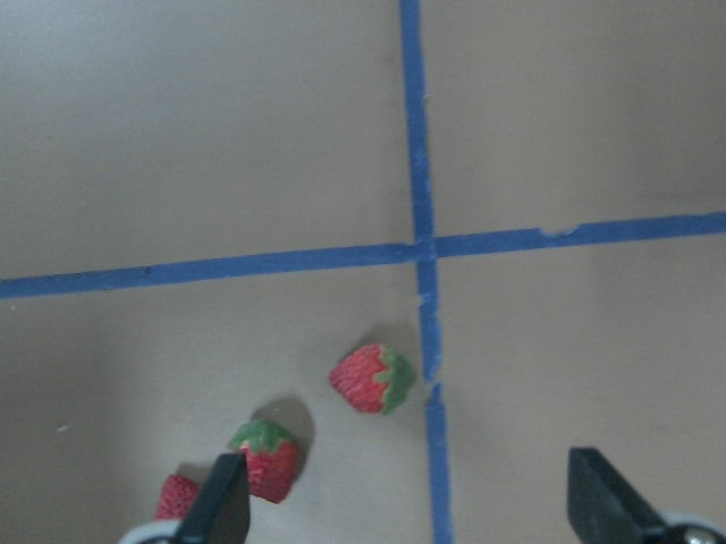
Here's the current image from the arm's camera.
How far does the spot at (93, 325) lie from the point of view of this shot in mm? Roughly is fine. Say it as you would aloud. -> two hundred sixty-four millimetres
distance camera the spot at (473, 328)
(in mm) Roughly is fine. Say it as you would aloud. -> two hundred forty-eight millimetres
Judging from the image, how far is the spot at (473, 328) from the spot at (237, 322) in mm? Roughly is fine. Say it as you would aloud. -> one hundred fourteen millimetres
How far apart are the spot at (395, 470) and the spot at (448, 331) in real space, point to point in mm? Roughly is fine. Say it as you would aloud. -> seventy-two millimetres
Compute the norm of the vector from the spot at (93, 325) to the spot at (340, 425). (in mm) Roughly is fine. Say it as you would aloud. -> one hundred thirty-four millimetres
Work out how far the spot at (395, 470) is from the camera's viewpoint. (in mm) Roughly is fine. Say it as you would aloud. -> two hundred fifty-two millimetres
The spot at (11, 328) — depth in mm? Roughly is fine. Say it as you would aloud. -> two hundred sixty-eight millimetres
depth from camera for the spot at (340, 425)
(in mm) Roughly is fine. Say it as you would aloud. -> two hundred fifty-four millimetres
